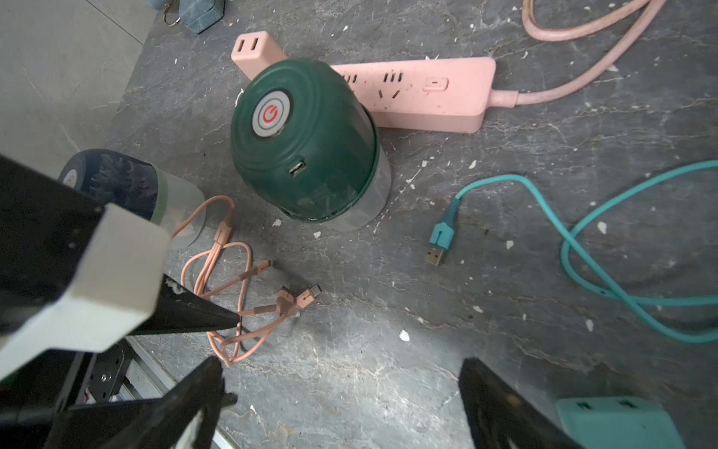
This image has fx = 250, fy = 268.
Side of the navy grinder at column 112, row 183 with respect to the end effector: left or right? Tell me briefly.
Answer:
The answer is left.
how much further forward from fingertips to the pink power strip at column 419, row 94
Tell me briefly.
Answer:
Estimated 0.155 m.
Does the dark green meat grinder at column 306, row 143 lie closer than 0.2 m to the tips of the claw? True or false?
Answer:
true
At what distance from the camera does the pink plug cube at column 254, row 48 appear? Tell me briefly.
Answer:
That's 0.226 m.
